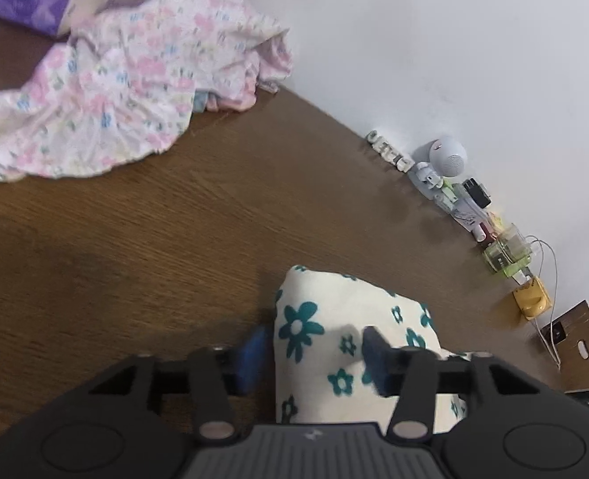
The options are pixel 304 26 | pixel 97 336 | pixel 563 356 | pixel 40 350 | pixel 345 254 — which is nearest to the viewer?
pixel 40 350

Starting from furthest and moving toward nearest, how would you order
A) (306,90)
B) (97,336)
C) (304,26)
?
(306,90)
(304,26)
(97,336)

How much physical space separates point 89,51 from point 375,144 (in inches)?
20.78

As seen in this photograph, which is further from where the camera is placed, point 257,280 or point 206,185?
point 206,185

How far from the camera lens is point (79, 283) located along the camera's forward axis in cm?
13.9

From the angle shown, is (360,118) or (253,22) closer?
(253,22)

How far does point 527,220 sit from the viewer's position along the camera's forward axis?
0.823 m

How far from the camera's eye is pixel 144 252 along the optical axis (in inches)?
6.91

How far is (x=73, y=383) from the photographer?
108 millimetres

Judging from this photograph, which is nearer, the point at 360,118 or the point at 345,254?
the point at 345,254

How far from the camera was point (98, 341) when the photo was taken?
0.422ft

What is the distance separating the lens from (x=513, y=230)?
2.146ft

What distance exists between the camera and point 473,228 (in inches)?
28.79

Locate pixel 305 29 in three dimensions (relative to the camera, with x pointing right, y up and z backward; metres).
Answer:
(0.013, 0.352, -0.473)

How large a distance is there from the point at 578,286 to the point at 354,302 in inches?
61.83

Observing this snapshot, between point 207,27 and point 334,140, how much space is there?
10.58 inches

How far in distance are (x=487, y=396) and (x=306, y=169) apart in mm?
330

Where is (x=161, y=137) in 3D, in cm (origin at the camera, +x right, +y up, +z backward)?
(-9.8, 7.5, -22.2)

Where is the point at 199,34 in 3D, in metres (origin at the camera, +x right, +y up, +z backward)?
(-0.101, 0.213, -0.286)

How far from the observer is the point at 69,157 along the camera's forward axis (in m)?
0.169

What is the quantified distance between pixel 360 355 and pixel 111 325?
0.410 ft

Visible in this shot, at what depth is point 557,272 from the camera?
1001 millimetres

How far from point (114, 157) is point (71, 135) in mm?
35
